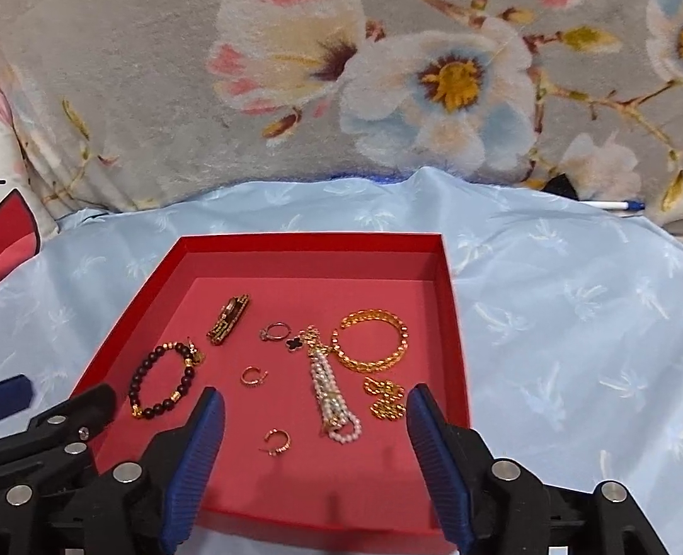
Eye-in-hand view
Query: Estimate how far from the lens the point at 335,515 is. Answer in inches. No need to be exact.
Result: 8
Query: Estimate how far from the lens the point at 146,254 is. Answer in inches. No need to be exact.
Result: 16
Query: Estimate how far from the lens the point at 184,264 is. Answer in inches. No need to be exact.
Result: 14
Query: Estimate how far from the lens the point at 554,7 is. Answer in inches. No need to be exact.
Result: 11
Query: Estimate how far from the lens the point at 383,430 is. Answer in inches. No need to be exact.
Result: 9
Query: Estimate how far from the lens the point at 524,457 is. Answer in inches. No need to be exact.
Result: 8
